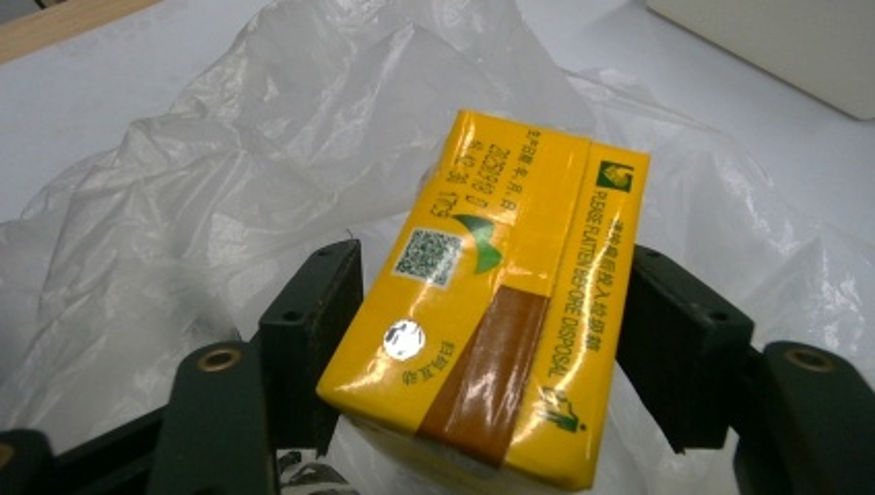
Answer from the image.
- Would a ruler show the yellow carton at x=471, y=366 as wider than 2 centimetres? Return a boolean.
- True
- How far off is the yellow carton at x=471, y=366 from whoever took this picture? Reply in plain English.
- The yellow carton at x=471, y=366 has a depth from the camera of 5.9 centimetres.
